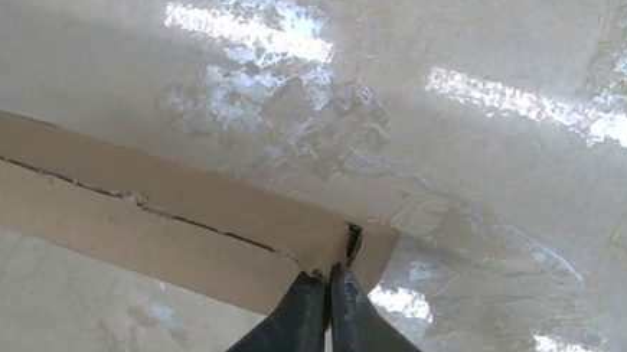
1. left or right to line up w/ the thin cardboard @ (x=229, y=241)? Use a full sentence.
From the hand's current position, the thin cardboard @ (x=229, y=241) is to the left.
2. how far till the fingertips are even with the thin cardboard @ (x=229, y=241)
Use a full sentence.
To be level with the thin cardboard @ (x=229, y=241), the gripper must still advance 10 mm.
